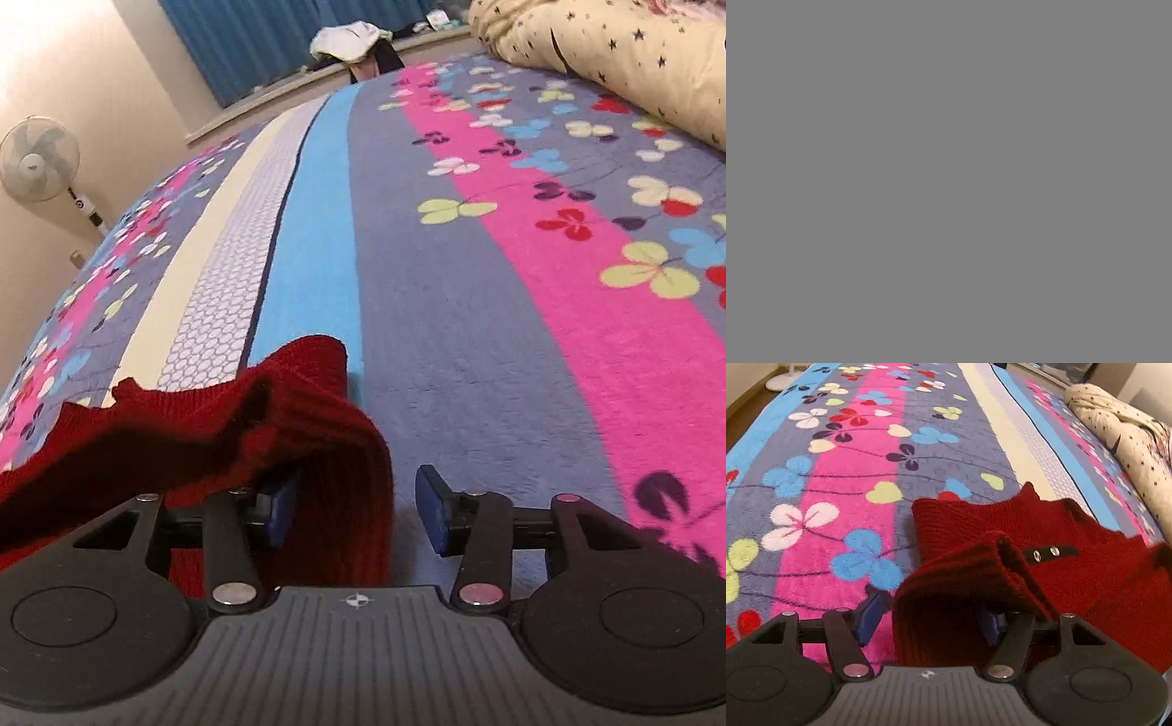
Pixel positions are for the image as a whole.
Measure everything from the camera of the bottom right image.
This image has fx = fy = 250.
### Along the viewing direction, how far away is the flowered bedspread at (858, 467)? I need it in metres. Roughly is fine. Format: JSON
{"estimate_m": 0.29}

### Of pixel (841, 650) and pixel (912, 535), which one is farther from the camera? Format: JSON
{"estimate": "pixel (912, 535)"}

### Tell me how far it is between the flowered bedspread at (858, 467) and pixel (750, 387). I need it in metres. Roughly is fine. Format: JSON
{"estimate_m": 1.64}

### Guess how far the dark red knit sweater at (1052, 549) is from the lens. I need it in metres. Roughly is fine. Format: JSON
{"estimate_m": 0.27}

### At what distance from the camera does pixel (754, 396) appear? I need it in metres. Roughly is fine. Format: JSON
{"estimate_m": 1.04}

